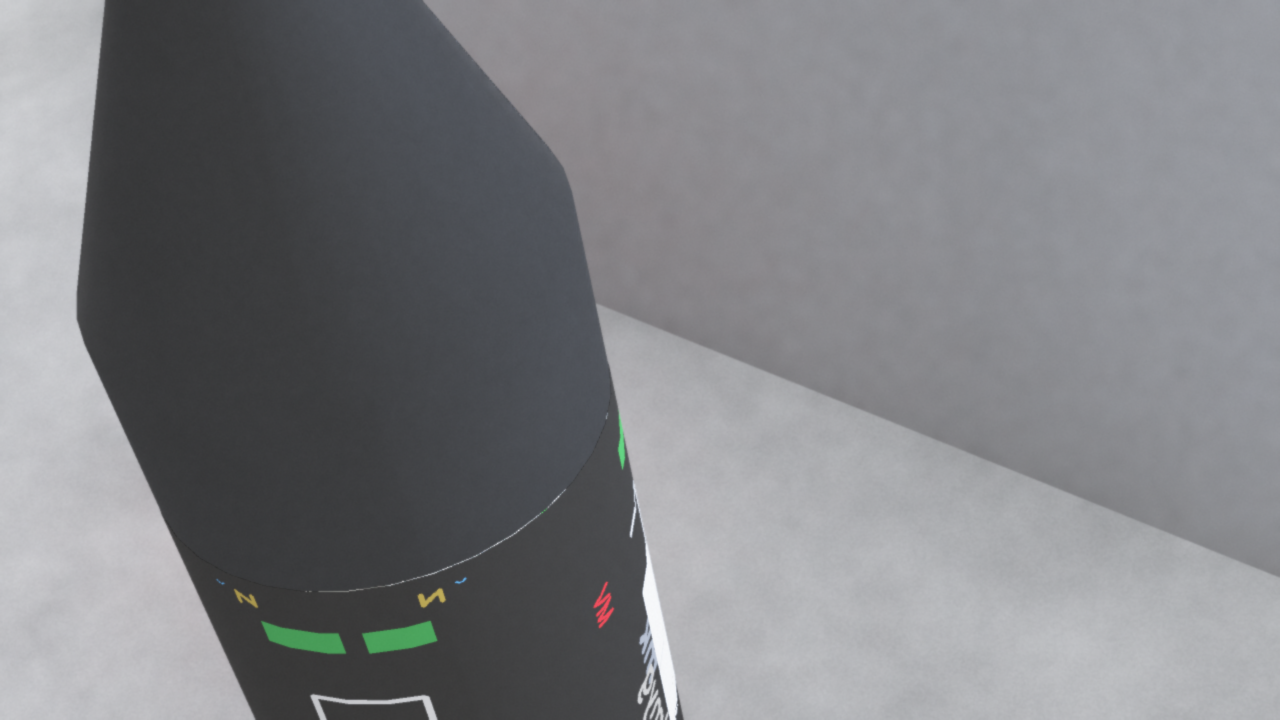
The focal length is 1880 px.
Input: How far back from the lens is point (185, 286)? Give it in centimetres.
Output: 25.2 cm.
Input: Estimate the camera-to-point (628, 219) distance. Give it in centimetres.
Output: 52.0 cm.
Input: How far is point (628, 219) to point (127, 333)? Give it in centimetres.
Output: 27.0 cm.
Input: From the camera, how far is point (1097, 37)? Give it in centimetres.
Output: 38.0 cm.
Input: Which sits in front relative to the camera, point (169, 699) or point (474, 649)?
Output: Point (474, 649).
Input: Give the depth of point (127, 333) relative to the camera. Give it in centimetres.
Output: 26.1 cm.
